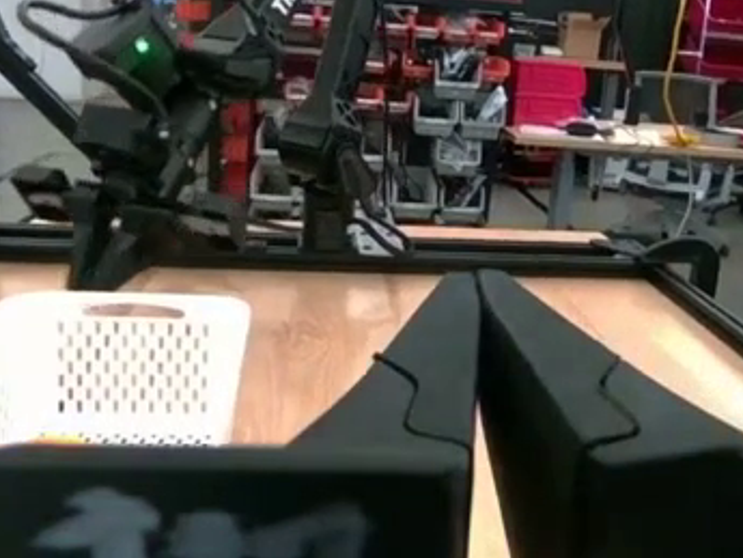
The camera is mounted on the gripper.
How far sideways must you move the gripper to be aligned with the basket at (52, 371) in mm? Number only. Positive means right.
-226
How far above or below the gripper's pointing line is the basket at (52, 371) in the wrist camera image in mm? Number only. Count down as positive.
204
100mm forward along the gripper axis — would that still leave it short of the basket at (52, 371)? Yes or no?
yes
